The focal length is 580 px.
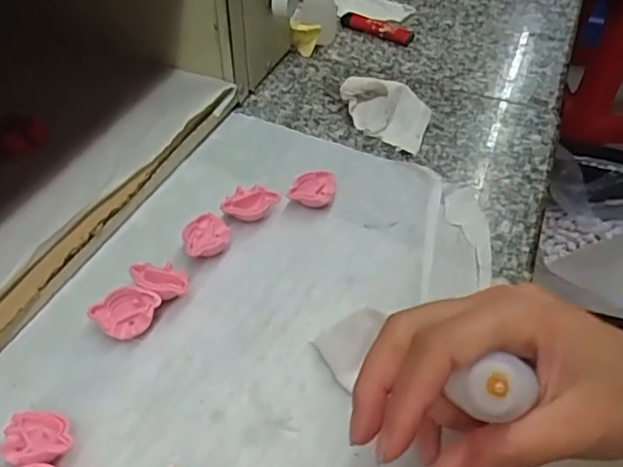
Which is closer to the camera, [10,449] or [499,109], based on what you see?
[10,449]

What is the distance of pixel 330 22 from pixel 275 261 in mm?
304

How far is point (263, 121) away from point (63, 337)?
0.232 meters

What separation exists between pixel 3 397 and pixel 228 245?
0.474 ft

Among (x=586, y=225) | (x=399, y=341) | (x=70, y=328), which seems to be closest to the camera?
(x=399, y=341)

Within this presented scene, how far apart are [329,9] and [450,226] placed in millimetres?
281

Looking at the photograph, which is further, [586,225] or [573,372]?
[586,225]

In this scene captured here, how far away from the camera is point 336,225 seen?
38.5cm

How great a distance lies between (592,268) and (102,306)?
118.0 cm

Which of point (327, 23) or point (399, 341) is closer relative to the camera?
point (399, 341)

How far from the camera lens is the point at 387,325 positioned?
0.218 m

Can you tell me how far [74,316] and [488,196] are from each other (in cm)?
28.1

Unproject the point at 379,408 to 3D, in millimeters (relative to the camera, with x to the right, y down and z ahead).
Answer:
(24, 61, 204)

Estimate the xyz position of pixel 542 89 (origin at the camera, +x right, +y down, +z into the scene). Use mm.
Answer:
(209, -130, 529)

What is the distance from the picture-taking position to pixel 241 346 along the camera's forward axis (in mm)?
314

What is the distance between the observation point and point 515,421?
0.187 m

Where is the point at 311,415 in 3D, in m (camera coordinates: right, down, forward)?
(0.000, 0.089, 0.285)

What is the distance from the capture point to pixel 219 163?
42.3cm

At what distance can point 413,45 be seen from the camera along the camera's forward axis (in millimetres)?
577

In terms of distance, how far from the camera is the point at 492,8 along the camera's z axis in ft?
2.117

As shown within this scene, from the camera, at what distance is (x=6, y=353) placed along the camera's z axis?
0.311 meters

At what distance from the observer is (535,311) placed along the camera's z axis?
191 mm

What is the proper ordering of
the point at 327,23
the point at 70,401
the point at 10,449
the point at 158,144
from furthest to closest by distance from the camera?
1. the point at 327,23
2. the point at 158,144
3. the point at 70,401
4. the point at 10,449
